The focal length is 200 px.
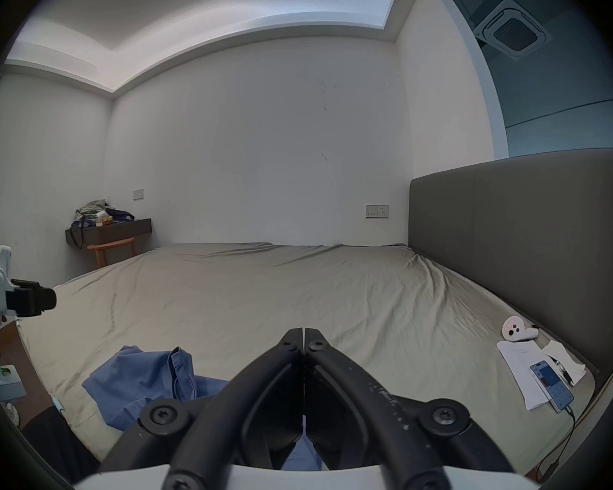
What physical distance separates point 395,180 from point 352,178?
1.073ft

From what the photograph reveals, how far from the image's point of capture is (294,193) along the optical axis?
1449 mm

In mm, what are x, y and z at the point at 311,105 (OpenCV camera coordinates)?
(33, -1060, 1302)

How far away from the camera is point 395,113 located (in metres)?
1.261

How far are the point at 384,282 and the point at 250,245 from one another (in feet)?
3.328

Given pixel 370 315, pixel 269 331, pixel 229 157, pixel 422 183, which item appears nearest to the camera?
pixel 269 331

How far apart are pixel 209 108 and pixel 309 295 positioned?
5.594 feet

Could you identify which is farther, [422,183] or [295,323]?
[422,183]

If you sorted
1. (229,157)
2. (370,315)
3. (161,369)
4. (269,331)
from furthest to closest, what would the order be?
(229,157), (370,315), (269,331), (161,369)

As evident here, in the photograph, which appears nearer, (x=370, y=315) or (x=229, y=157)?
(x=370, y=315)

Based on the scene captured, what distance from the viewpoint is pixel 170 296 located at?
623mm

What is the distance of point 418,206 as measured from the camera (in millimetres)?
1206

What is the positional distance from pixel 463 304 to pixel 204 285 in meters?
0.965

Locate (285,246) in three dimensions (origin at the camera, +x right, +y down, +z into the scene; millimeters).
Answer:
(-148, 14, 1445)

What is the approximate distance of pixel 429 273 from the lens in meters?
0.831

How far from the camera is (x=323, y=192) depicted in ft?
4.706

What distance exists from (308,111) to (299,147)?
0.310m

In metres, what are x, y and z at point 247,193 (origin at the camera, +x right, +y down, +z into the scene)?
(-0.453, -0.390, 1.473)

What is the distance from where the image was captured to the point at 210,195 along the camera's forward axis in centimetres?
149.6

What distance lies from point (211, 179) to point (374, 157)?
1.279m

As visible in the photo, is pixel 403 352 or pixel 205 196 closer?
pixel 403 352

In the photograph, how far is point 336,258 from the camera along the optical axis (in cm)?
115.3

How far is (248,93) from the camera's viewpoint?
1302 millimetres
